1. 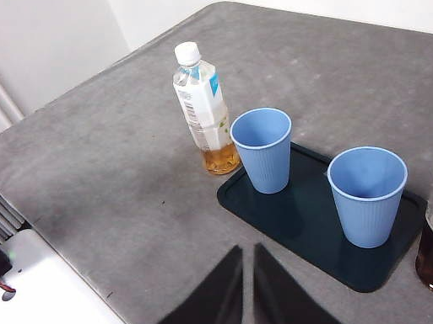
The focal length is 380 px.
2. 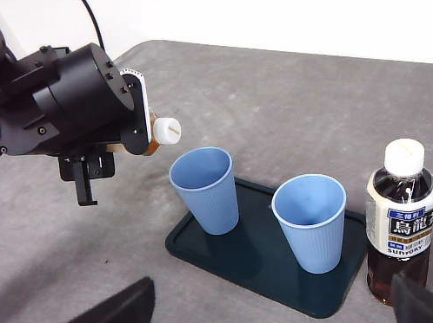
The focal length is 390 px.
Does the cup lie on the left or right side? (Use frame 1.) Right
